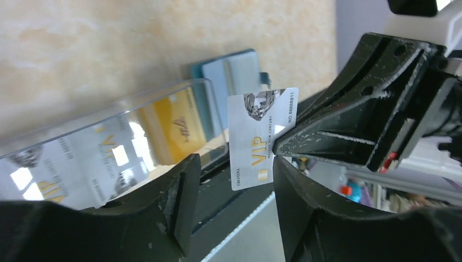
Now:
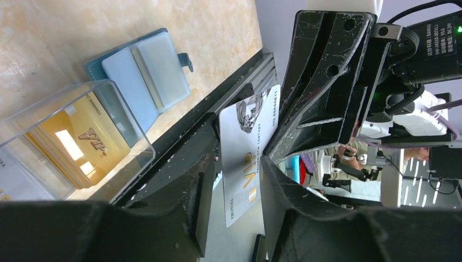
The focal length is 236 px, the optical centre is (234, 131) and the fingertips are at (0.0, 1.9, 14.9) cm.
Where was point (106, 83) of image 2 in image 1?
[202, 82]
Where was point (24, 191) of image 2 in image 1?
[127, 154]
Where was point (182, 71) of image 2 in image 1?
[261, 87]
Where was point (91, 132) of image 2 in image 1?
[182, 120]
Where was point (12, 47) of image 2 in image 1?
[147, 46]
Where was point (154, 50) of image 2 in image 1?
[241, 65]
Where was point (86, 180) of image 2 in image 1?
[169, 159]
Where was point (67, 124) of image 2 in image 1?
[168, 109]
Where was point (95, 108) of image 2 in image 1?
[189, 101]
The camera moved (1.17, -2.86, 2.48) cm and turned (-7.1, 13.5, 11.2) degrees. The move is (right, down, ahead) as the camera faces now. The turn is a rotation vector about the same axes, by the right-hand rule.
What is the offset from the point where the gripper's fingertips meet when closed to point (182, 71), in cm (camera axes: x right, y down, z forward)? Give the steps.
Same point in image 1: (261, 87)
Lens distortion: small
Without the rotation = (261, 87) rotated by (7.1, -13.5, -11.2) degrees = (193, 57)
Parallax in y = 57 - 71 = -14 px
Pixels from centre = 57 - 131 = -74 px
Depth = (focal length * move down - pixels from centre * move ahead) / parallax = (236 * (-2.86) - (-74) * 2.48) / (-14) = (-674.96 - (-183.52)) / (-14) = -491.44 / (-14) = 35.1 cm
Right of the camera = (x - centre x) * depth / focal length = (182 - 234) * 35.1 / 236 = -7.7 cm
Down from the camera = (y - centre y) * depth / focal length = (71 - 131) * 35.1 / 236 = -8.9 cm
Offset = (right, down, depth) - fingertips = (-7.7, -8.9, 35.1) - (0.0, 1.9, 14.9) = (-7.7, -10.8, 20.2) cm
Between the fingers? no
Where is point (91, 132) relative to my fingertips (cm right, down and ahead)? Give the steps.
Same point in image 1: (182, 120)
Lens distortion: small
Without the rotation = (182, 120) rotated by (7.1, -13.5, -11.2) degrees = (114, 105)
Parallax in y = 105 - 132 = -27 px
Pixels from centre = 105 - 131 = -26 px
Depth = (focal length * move down - pixels from centre * move ahead) / parallax = (236 * (-2.86) - (-26) * 2.48) / (-27) = (-674.96 - (-64.48)) / (-27) = -610.48 / (-27) = 22.6 cm
Right of the camera ~ -13.9 cm
Down from the camera ~ 0.2 cm
Offset = (right, down, depth) - fingertips = (-13.9, 0.2, 22.6) - (0.0, 1.9, 14.9) = (-13.9, -1.7, 7.7) cm
Between the fingers? no
